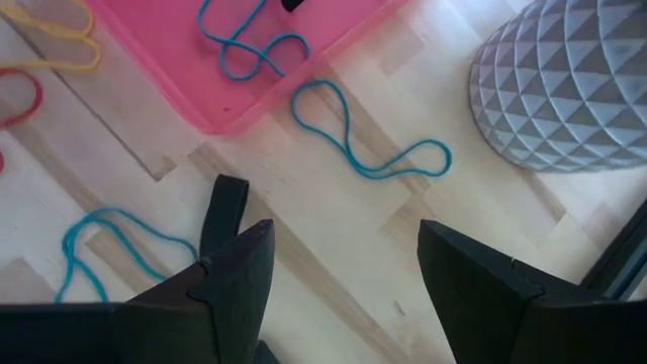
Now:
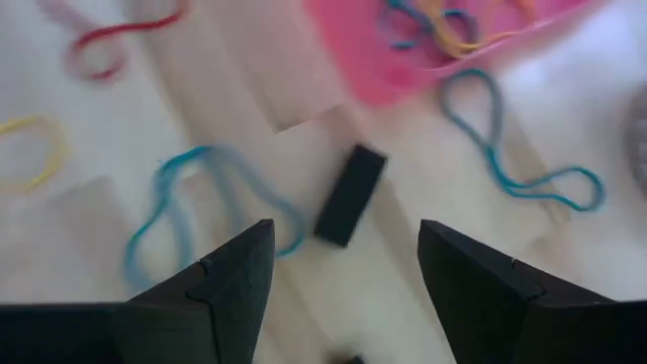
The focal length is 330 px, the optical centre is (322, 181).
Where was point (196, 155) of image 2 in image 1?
[89, 219]
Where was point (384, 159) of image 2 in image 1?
[246, 181]
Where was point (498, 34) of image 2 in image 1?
[333, 41]
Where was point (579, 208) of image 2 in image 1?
[435, 175]
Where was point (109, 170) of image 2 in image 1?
[18, 251]
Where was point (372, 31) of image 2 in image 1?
[217, 70]
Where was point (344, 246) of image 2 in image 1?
hidden
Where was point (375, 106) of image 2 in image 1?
[234, 136]
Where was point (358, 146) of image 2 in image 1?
[220, 175]
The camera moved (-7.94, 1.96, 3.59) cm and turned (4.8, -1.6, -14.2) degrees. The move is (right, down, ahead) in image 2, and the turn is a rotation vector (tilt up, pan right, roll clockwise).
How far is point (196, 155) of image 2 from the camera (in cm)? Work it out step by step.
In image 1: (89, 219)
Lens distortion: small
Without the rotation = (89, 219) rotated by (-4.8, 1.6, 14.2) degrees = (96, 189)
Disparity in x = 96 − 196 = -100 px
Pixels from centre = 96 − 322 = -226 px
Depth = (focal length × move right − pixels from centre × move ahead) ÷ disparity = (330 × (-7.94) − (-226) × 3.59) ÷ (-100) = (-2620.2 − (-811.34)) ÷ (-100) = -1808.86 ÷ (-100) = 18.1 cm
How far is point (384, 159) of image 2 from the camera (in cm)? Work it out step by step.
In image 1: (246, 181)
Lens distortion: small
Without the rotation = (246, 181) rotated by (-4.8, 1.6, 14.2) degrees = (254, 191)
Disparity in x = 254 − 384 = -130 px
Pixels from centre = 254 − 322 = -68 px
Depth = (focal length × move right − pixels from centre × move ahead) ÷ disparity = (330 × (-7.94) − (-68) × 3.59) ÷ (-130) = (-2620.2 − (-244.12)) ÷ (-130) = -2376.08 ÷ (-130) = 18.3 cm
